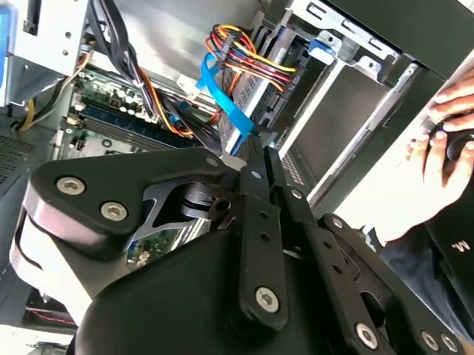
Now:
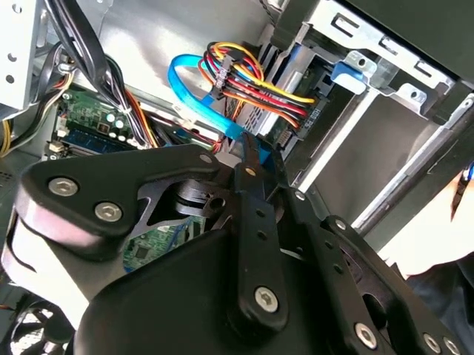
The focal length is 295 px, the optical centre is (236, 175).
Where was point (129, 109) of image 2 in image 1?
[142, 83]
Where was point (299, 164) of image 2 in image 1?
[285, 123]
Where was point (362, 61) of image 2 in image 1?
[331, 38]
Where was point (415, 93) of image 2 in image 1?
[371, 64]
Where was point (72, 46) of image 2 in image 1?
[99, 28]
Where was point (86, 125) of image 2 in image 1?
[99, 101]
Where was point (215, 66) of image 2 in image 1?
[220, 42]
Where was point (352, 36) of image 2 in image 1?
[321, 19]
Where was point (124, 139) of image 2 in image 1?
[133, 113]
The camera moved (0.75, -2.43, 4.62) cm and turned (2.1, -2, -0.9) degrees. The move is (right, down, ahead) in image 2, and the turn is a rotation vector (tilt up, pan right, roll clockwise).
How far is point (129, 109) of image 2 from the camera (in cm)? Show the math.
Match in image 1: (142, 83)
Lens distortion: small
Without the rotation = (142, 83) rotated by (-2.1, 2, 0.9) degrees = (155, 94)
Disparity in x = 155 - 129 = 26 px
Pixels from centre = 155 - 236 = -81 px
Depth = (focal length × move right - pixels from centre × move ahead) / disparity = (295 × 0.75 - (-81) × 4.62) / 26 = (221.25 - (-374.22)) / 26 = 595.47 / 26 = 22.9 cm
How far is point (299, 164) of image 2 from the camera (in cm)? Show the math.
Match in image 1: (285, 123)
Lens distortion: small
Without the rotation = (285, 123) rotated by (-2.1, 2, 0.9) degrees = (296, 135)
Disparity in y = 135 - 164 = -29 px
Pixels from centre = 135 - 175 = -40 px
Depth = (focal length × move down - pixels from centre × move ahead) / disparity = (295 × (-2.43) - (-40) × 4.62) / (-29) = (-716.85 - (-184.8)) / (-29) = -532.05 / (-29) = 18.3 cm
